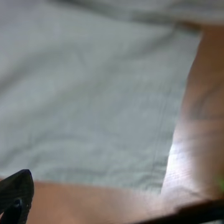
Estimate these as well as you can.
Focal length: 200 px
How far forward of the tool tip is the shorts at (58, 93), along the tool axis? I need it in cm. Looks like 19.5 cm.
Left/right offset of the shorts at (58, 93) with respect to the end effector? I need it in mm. I'd say 103 mm left.
